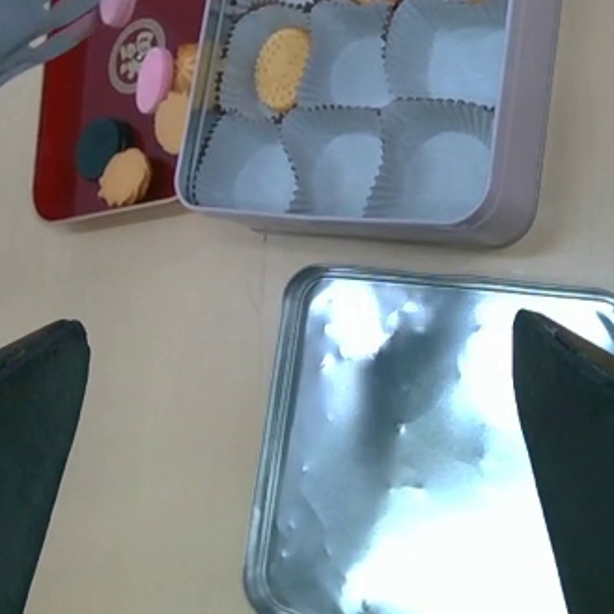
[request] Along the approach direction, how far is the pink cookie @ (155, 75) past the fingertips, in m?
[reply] About 0.310 m
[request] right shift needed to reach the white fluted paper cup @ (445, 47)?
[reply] Yes
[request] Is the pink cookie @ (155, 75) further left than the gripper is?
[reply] Yes
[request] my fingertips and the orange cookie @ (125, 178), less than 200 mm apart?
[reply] No
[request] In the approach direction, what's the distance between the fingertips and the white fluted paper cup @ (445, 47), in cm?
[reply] About 23.8 cm
